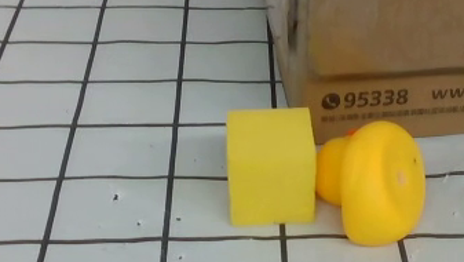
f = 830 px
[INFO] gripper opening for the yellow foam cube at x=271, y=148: 0.04 m
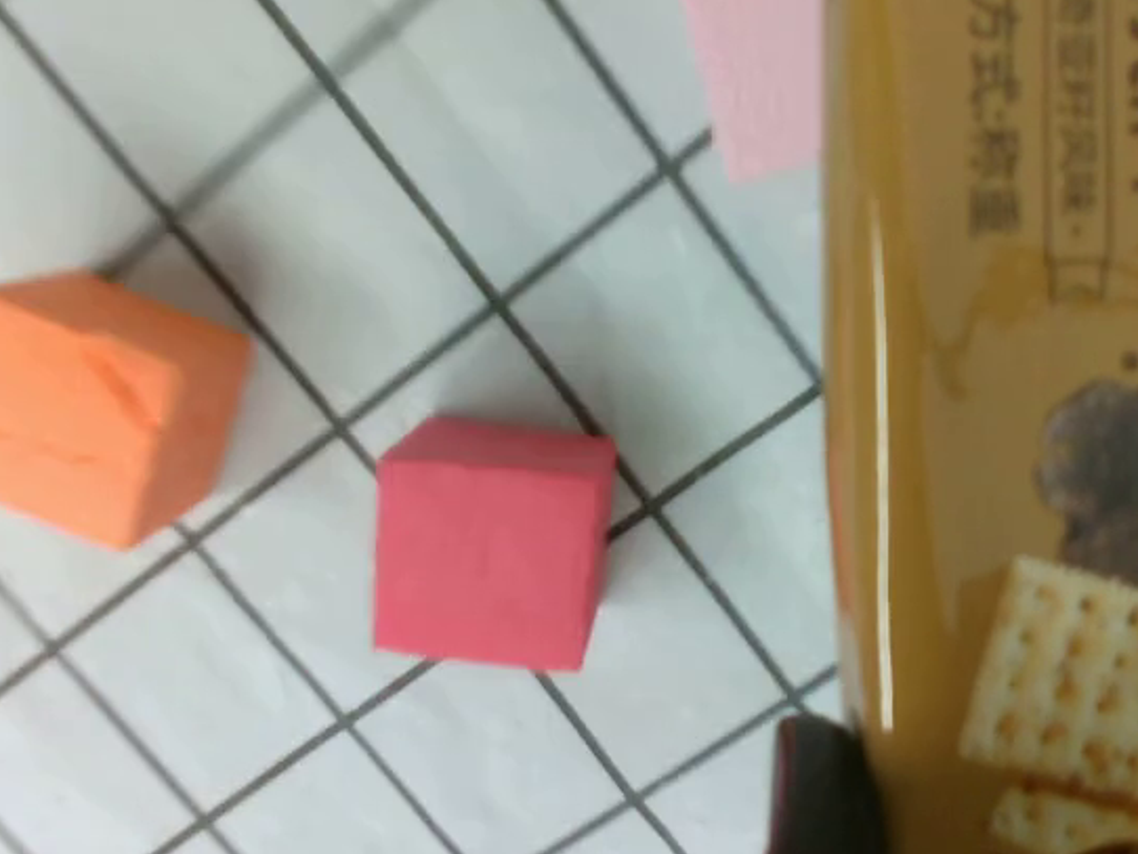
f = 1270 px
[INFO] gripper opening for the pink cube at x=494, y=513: 0.04 m
